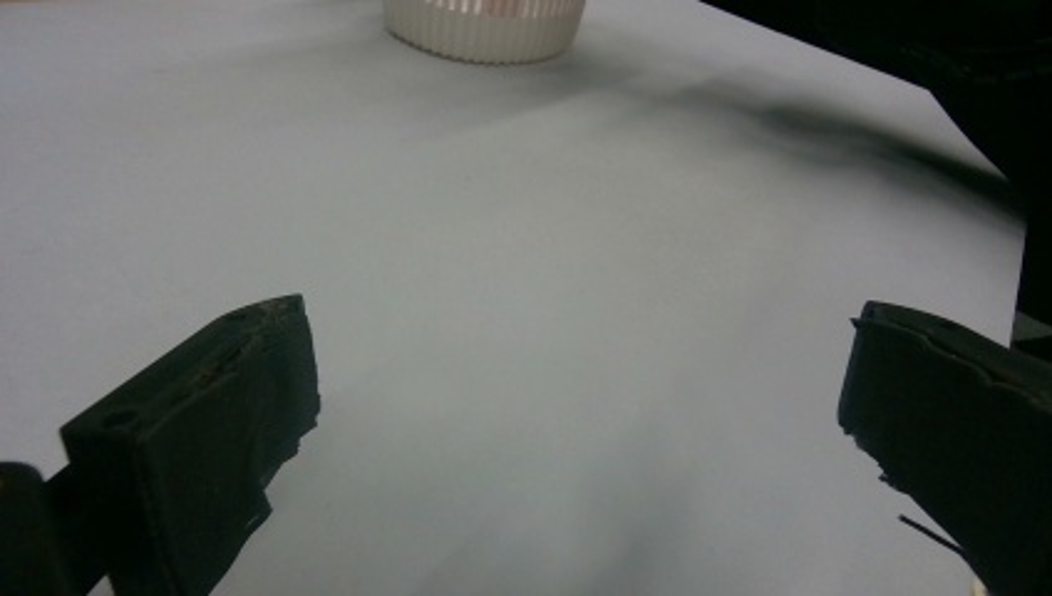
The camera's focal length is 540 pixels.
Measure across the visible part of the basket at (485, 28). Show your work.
Physical size ≈ 13.2 cm
Edges: (388, 32), (576, 32)
Size in pixels = 576 - 388 = 188 px
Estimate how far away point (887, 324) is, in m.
0.08
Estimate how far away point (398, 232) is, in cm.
21.9
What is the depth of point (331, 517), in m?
0.14
